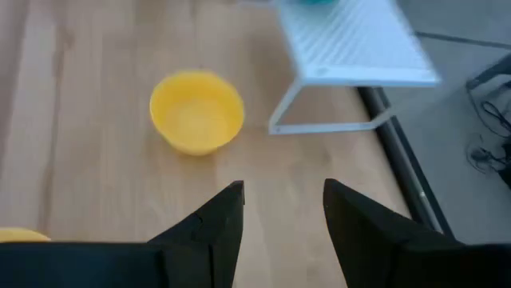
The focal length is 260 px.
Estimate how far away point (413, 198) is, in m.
0.411
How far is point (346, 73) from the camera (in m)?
0.306
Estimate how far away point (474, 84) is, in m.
2.259
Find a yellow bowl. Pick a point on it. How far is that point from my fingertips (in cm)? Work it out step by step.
Where the fingertips would meet: at (282, 189), depth ≈ 10.9 cm
Yellow bowl: at (197, 113), depth ≈ 37.3 cm
Ahead = object depth - fingertip depth = 37.3 - 10.9 = 26.4 cm
Right of the fingertips ≈ -9.6 cm
Down from the fingertips ≈ -6.5 cm
Straight-line distance = √(ahead² + right² + down²) = √(26.4² + (-9.6)² + (-6.5)²) = 28.8 cm
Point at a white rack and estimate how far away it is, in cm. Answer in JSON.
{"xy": [351, 48], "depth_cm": 33.0}
